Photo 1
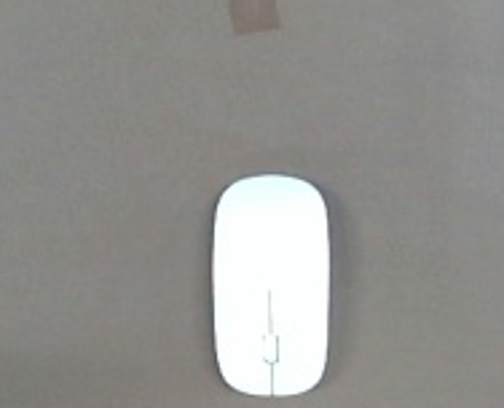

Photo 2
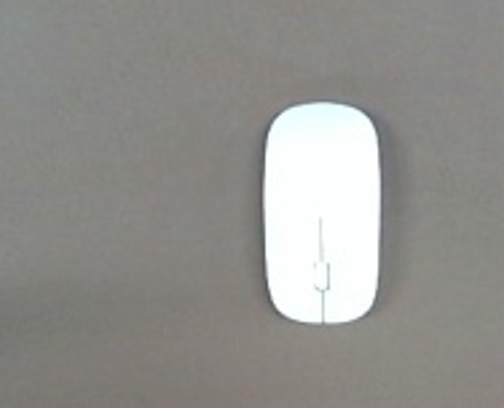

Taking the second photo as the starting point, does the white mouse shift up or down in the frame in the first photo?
Down

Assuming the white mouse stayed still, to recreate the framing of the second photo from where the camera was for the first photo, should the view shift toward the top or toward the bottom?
Toward the bottom

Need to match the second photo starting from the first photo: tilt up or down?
Down

